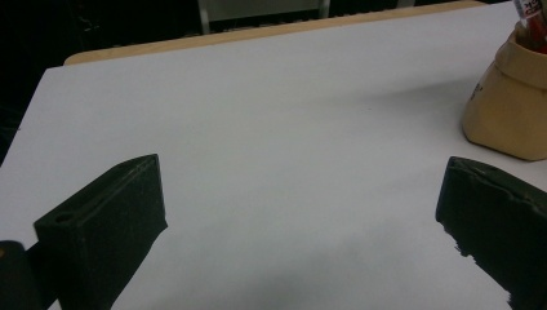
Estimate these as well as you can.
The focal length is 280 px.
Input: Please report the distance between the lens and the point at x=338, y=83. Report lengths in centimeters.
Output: 30.4
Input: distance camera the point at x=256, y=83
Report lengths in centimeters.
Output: 30.5
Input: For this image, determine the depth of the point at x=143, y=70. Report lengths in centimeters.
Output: 32.9
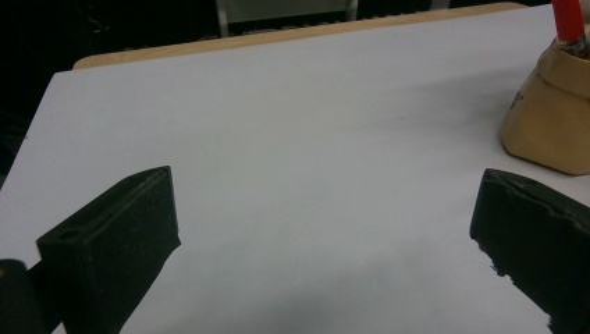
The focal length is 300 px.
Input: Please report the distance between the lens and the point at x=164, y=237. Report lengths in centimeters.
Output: 7.7
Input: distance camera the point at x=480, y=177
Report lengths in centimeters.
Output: 21.3
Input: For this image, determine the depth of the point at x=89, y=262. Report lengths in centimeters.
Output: 5.4
